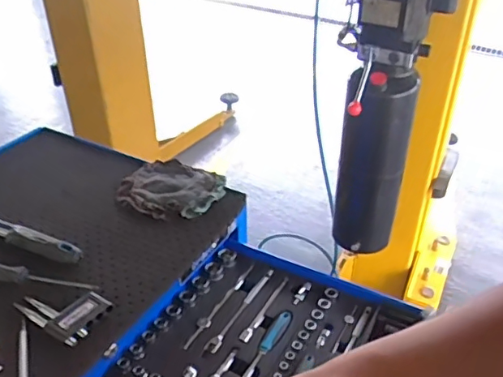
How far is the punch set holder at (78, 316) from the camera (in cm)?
65.6
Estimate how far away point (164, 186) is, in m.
0.873
